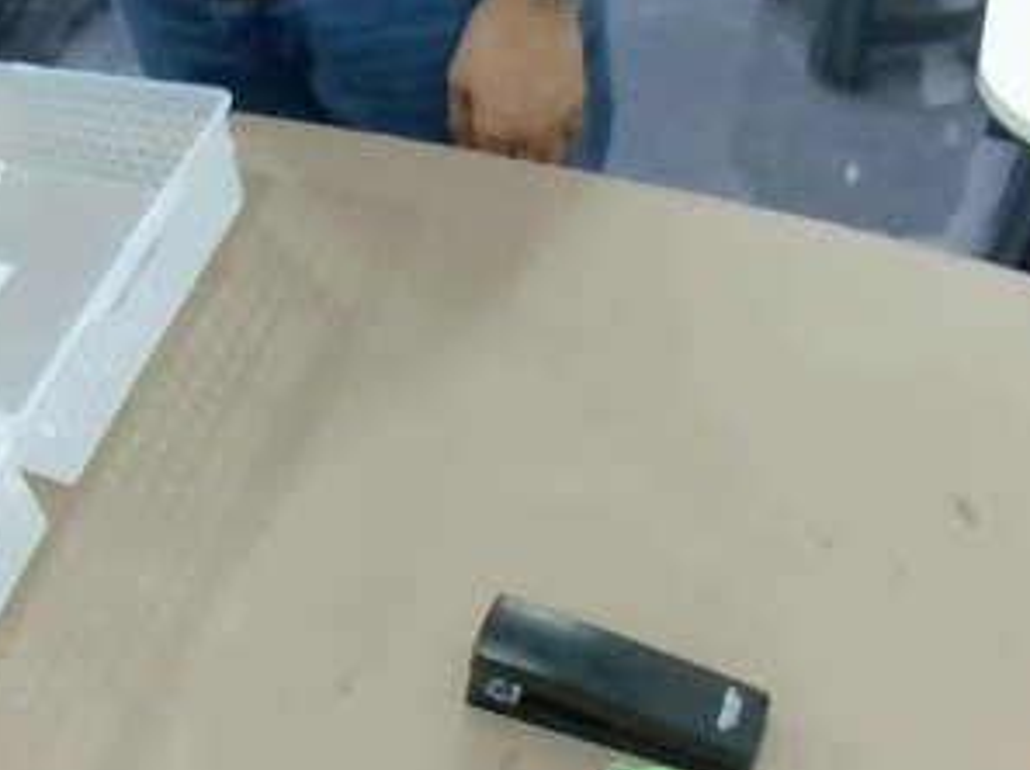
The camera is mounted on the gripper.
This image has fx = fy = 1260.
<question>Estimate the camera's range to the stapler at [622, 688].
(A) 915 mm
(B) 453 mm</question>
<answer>B</answer>
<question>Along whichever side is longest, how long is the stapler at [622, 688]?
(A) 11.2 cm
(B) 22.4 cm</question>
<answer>A</answer>
